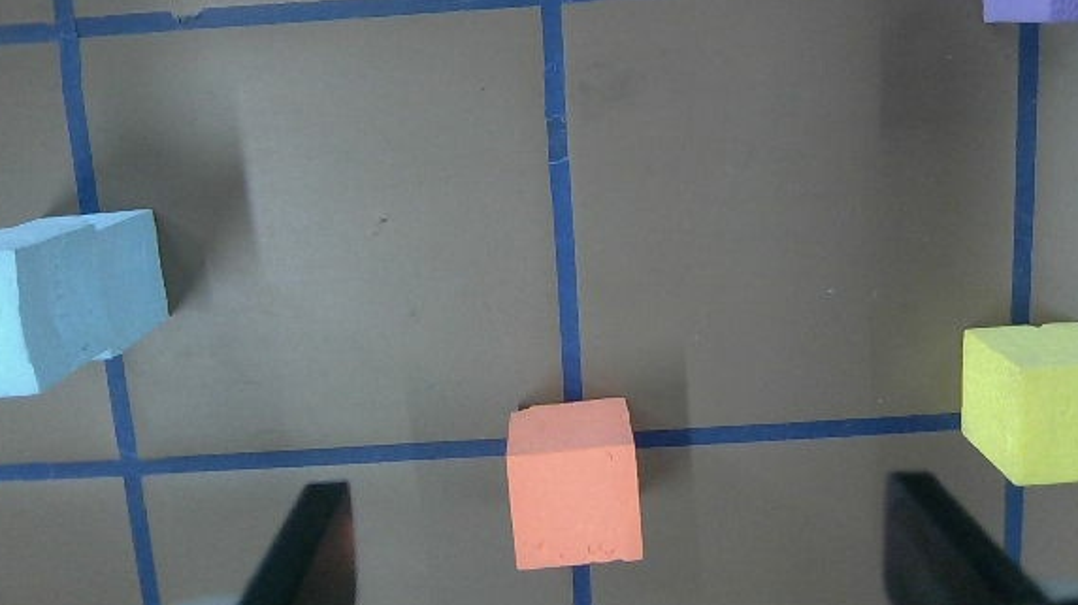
[INFO] object width the block seen at (571, 453): 6.0 centimetres
[INFO] the block seen at (571, 453) z distance from camera: 40.7 centimetres
